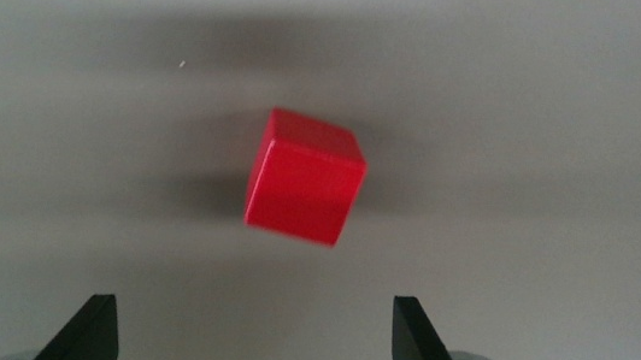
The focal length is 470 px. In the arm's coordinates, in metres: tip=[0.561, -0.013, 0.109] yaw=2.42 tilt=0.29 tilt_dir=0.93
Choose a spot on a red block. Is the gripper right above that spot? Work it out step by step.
Red block: at (310, 169)
Spot straight below the gripper: (260, 202)
Offset right in the picture ~ 0.025 m
Offset up in the picture ~ 0.017 m
Picture right, in the arm's axes = (cos(yaw), sin(yaw)) = (cos(2.42), sin(2.42)) = (-0.751, 0.661)
Picture up, in the arm's axes = (-sin(yaw), cos(yaw)) = (-0.661, -0.751)
Move = offset right * picture right + offset up * picture up = 0.025 * (-0.751, 0.661) + 0.017 * (-0.661, -0.751) = (-0.030, 0.004) m
Goal = tip + move = (0.561, -0.013) + (-0.030, 0.004) = (0.531, -0.009) m
Length of the move = sqrt((-0.030)**2 + 0.004**2) = 0.030 m
Lined up (within 0.02 m)? 0.030 >= 0.02, so no
